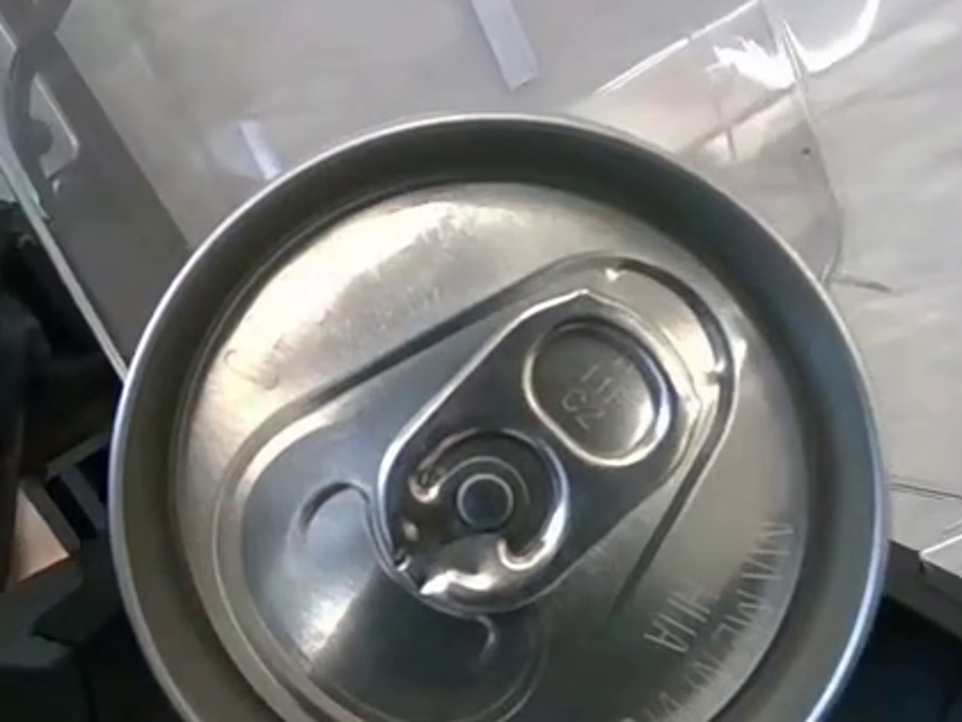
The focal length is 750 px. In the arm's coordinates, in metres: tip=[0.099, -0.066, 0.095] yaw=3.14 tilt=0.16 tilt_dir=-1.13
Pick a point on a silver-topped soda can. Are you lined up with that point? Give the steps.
Silver-topped soda can: at (493, 457)
Spot straight below the gripper: (483, 501)
Gap right in the picture: about 0.001 m
Gap up in the picture: about 0.019 m
Picture right, in the arm's axes = (cos(yaw), sin(yaw)) = (cos(3.14), sin(3.14)) = (-1.000, 0.002)
Picture up, in the arm's axes = (-sin(yaw), cos(yaw)) = (-0.002, -1.000)
Move = gap right * picture right + gap up * picture up = 0.001 * (-1.000, 0.002) + 0.019 * (-0.002, -1.000) = (-0.001, -0.019) m
New position = tip + move = (0.099, -0.066) + (-0.001, -0.019) = (0.098, -0.085) m
Distance to move = sqrt((-0.001)^2 + (-0.019)^2) = 0.019 m
Lined up (within 0.02 m)? 0.019 < 0.02, so yes
